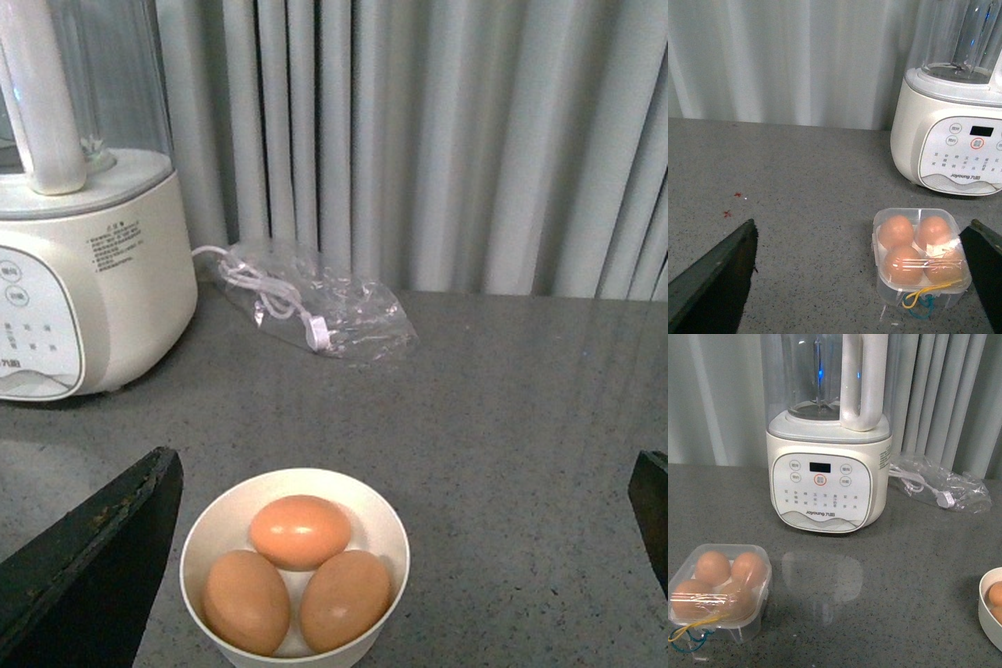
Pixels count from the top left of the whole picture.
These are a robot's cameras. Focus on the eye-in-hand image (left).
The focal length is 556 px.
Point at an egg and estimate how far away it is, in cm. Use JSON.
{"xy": [303, 530], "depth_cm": 30.6}
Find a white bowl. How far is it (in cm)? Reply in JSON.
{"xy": [191, 559], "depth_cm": 28.7}
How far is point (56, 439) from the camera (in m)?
0.428
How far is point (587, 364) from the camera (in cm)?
53.3
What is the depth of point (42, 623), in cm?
6.5
